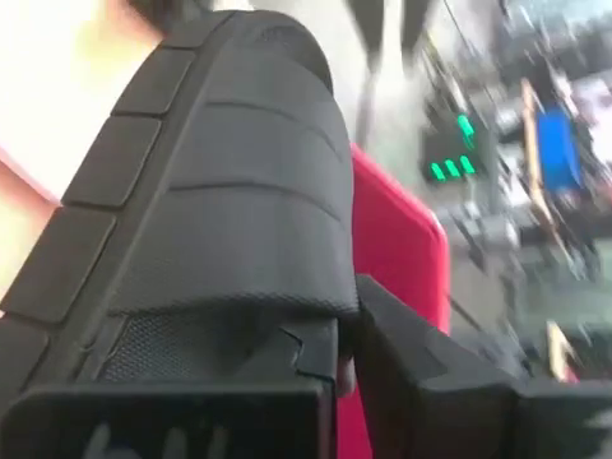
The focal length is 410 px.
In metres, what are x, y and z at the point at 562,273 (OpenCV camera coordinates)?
(2.252, 0.385, 3.687)

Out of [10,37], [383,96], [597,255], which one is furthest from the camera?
[597,255]

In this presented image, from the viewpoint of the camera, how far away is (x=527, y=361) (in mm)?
3086

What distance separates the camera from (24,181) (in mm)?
415

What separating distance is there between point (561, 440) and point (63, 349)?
75 mm

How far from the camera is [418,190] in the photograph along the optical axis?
138.16 inches

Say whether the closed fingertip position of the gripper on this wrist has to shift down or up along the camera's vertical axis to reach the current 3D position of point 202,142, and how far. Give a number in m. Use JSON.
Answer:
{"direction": "up", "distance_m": 0.039}

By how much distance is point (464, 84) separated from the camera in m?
4.30

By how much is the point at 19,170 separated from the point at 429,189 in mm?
3578

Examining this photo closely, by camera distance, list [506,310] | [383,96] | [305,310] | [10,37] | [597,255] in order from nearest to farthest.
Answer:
[305,310]
[10,37]
[383,96]
[597,255]
[506,310]

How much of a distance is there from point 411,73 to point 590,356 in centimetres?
272.5

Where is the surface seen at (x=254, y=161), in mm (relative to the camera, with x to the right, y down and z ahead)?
(-12, -16, 99)

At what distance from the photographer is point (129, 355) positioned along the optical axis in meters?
0.07

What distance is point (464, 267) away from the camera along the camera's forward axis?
3.72 meters

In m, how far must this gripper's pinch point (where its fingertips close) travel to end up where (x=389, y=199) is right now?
0.51

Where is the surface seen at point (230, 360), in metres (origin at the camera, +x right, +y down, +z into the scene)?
(-0.014, 0.025, 0.078)

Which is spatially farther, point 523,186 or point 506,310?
point 506,310

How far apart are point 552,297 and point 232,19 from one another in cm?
423.6

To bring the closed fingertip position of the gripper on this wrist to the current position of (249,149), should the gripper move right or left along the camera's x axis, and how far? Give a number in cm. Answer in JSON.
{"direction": "left", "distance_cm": 2.1}

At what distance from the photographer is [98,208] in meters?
0.09

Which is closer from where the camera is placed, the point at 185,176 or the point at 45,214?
the point at 185,176

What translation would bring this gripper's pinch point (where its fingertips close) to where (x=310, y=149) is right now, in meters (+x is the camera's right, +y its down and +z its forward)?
(-0.006, -0.039, 0.001)

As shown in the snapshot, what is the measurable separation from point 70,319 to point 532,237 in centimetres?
393.9

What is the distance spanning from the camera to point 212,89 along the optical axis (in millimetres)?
108

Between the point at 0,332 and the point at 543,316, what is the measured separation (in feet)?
14.07

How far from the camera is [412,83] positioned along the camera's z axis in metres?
3.80
